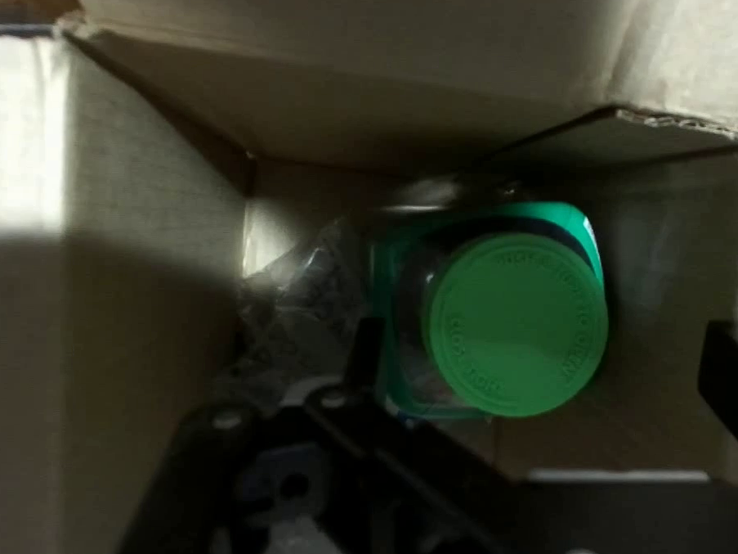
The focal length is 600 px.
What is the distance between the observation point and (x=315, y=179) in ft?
1.043

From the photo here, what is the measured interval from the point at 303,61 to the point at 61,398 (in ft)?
0.320

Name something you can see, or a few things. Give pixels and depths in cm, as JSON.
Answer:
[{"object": "container", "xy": [516, 325], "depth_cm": 18.2}]

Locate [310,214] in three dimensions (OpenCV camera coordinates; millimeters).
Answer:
(-30, -33, 320)

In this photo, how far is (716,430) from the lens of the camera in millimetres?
153

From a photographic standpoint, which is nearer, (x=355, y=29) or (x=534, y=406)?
(x=355, y=29)

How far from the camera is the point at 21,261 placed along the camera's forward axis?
0.147 meters

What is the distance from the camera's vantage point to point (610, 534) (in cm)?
7.8

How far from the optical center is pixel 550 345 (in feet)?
0.600

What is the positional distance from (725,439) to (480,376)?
0.227ft

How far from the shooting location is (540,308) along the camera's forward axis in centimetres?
18.1

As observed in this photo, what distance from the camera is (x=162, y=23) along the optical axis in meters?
0.132

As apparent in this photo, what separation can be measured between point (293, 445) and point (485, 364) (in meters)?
0.086

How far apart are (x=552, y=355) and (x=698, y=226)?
57 millimetres

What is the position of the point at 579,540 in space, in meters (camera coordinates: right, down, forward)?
(0.026, 0.032, 0.072)

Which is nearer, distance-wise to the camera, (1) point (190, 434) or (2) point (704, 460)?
(1) point (190, 434)

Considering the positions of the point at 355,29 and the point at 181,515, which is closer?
the point at 181,515

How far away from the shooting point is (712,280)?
0.155 meters
